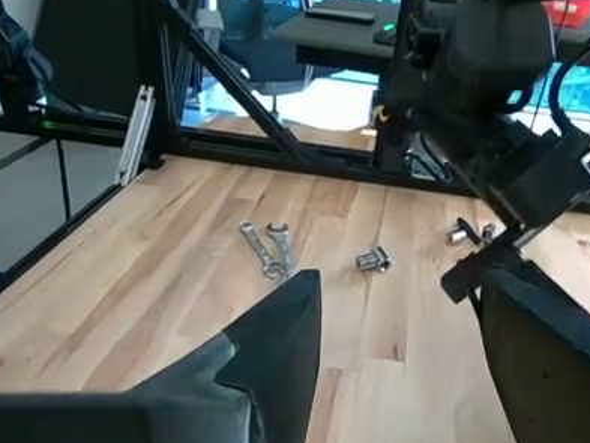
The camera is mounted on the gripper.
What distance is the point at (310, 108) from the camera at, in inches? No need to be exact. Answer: 94 inches
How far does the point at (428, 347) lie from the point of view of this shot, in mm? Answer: 460 millimeters
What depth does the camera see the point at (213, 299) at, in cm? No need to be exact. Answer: 52 centimeters
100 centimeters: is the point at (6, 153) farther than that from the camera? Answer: yes
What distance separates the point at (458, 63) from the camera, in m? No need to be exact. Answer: 0.27 meters
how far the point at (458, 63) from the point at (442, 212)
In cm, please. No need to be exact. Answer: 42 centimeters
